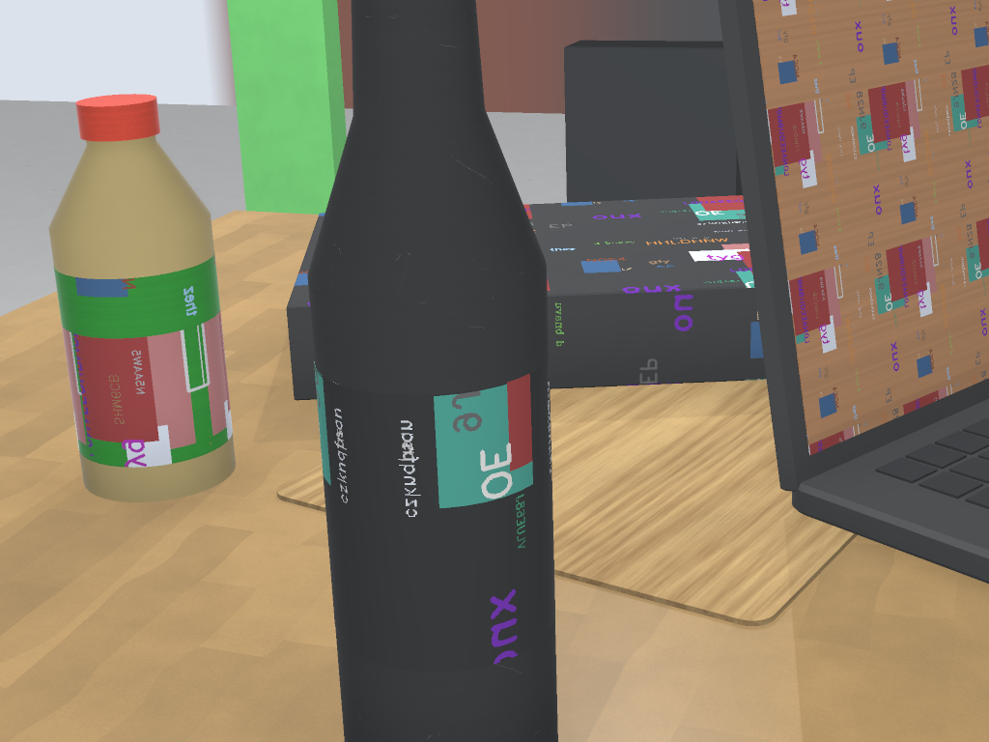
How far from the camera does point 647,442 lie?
2.029 feet

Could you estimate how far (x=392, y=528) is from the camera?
1.198 ft

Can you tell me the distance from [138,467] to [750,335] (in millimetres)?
280

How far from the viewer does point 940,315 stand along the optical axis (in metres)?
0.593

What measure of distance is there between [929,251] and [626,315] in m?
0.143

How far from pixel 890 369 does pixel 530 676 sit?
24.8 cm

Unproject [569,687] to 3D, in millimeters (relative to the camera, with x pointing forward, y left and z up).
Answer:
(443, -22, -94)

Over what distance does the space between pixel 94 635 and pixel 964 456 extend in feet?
1.056

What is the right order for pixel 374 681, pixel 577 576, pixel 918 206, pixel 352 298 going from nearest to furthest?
pixel 352 298 < pixel 374 681 < pixel 577 576 < pixel 918 206

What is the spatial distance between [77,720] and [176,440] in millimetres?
162

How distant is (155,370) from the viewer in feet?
1.859

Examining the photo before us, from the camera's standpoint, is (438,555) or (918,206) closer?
(438,555)

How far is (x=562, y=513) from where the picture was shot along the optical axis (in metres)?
0.554

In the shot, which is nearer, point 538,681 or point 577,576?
point 538,681

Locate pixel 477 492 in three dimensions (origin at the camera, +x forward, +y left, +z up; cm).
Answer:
(36.2, 0.4, -3.0)

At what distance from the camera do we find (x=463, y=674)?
377 millimetres

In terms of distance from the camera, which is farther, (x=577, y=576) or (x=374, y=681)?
(x=577, y=576)

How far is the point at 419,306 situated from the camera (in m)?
0.345

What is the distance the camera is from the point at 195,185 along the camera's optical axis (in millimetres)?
4391

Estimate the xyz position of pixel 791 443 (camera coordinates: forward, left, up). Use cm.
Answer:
(54.0, -10.8, -2.7)

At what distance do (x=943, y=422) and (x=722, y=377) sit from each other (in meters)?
0.117

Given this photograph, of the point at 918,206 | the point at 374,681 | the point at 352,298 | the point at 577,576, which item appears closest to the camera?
the point at 352,298

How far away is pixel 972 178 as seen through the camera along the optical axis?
1.978 feet
